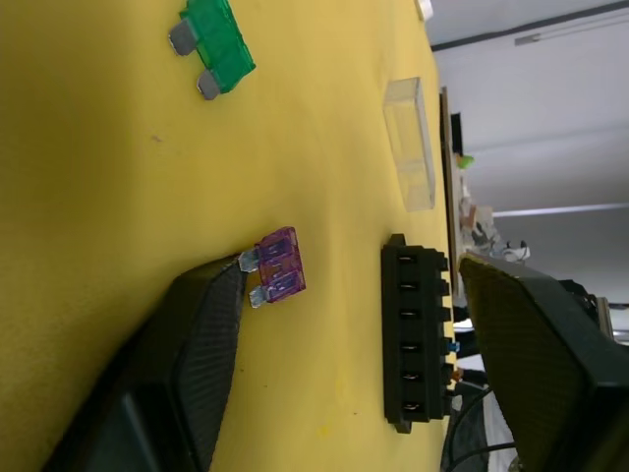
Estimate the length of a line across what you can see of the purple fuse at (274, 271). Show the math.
Physical size ≈ 1.7 cm
Edges: (267, 236), (280, 300)
Apparent size = sqrt((280 - 267)^2 + (300 - 236)^2) = 65 px
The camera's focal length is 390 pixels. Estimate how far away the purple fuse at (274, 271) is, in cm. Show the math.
Distance from the camera = focal length * physical size / apparent size = 390 * 1.7 / 65 = 10.2 cm
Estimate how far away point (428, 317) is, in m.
0.201
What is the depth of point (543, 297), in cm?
6.7
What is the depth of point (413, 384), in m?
0.194
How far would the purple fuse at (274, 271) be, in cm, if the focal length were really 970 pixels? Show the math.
Distance from the camera = focal length * physical size / apparent size = 970 * 1.7 / 65 = 25.4 cm
